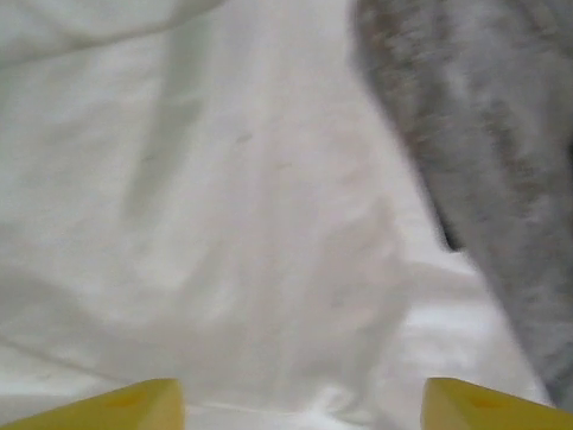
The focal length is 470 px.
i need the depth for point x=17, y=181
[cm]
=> approx. 14.4 centimeters
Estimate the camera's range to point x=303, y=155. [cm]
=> approx. 21.5 centimeters
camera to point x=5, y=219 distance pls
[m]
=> approx. 0.143 meters
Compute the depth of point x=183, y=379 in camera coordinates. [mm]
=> approx. 193 millimeters
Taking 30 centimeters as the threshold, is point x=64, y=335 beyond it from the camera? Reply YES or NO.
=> NO
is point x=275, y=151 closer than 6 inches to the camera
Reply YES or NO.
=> NO
